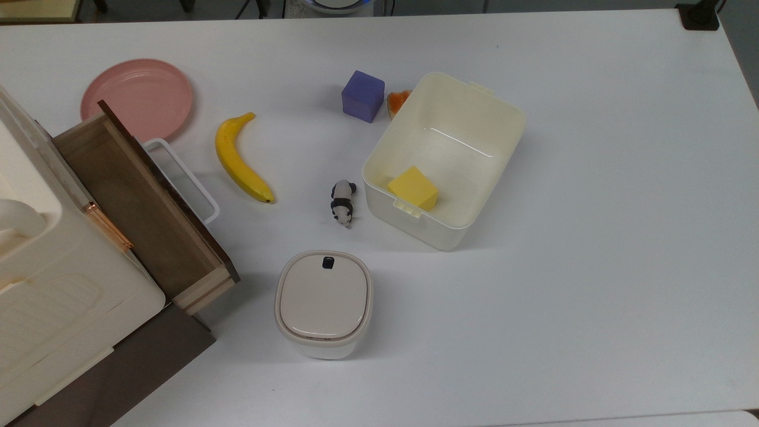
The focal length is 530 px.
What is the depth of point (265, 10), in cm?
60.2
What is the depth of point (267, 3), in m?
0.592
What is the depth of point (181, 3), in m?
0.607
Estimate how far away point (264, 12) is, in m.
0.602
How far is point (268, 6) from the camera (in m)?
0.596
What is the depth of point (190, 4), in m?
0.617
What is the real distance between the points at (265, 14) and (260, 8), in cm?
1.1
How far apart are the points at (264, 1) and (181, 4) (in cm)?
10.5
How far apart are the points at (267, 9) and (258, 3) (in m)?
0.013
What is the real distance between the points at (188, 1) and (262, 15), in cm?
9.1
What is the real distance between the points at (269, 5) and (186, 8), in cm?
10.1
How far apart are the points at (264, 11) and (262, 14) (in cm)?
0.4
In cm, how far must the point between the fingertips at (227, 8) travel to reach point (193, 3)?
4.3
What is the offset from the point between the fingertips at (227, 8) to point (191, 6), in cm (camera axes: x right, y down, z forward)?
-4.3, -0.4, 0.2
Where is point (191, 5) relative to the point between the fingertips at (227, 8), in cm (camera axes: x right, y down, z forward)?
-4.3, -0.6, 0.4
